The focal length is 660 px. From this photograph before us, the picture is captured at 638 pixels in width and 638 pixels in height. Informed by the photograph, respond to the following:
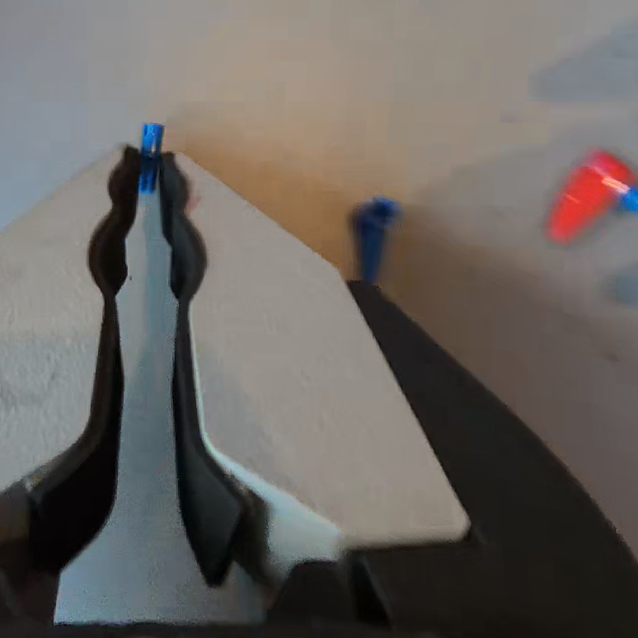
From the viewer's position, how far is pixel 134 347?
0.504ft

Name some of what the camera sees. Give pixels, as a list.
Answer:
- small blue pin (151, 143)

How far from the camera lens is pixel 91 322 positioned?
0.084 metres

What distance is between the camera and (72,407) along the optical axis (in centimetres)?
7.4

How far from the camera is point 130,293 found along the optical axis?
0.152 meters
